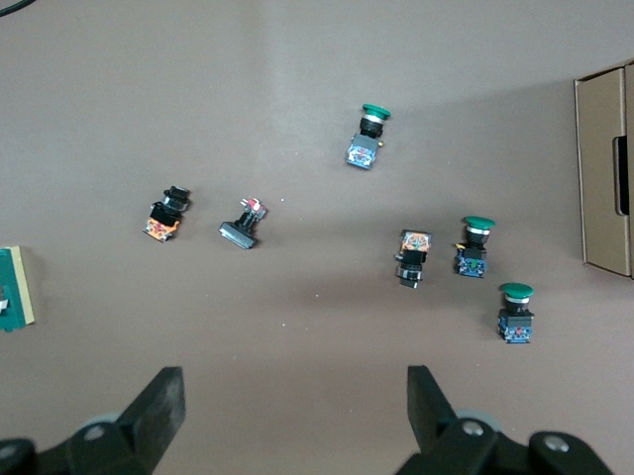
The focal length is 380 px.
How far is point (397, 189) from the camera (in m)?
0.521
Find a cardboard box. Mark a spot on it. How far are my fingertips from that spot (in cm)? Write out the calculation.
Where the fingertips would meet: pixel (294, 378), depth: about 16.4 cm
Cardboard box: pixel (606, 178), depth: about 44.8 cm
Ahead = object depth - fingertip depth = 44.8 - 16.4 = 28.4 cm
Right of the fingertips: about 35.0 cm
Down from the fingertips: about -13.1 cm
Distance = sqrt(ahead^2 + right^2 + down^2) = sqrt(28.4^2 + 35.0^2 + (-13.1)^2) = 46.9 cm
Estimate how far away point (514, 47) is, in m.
0.482
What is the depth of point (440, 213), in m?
0.523
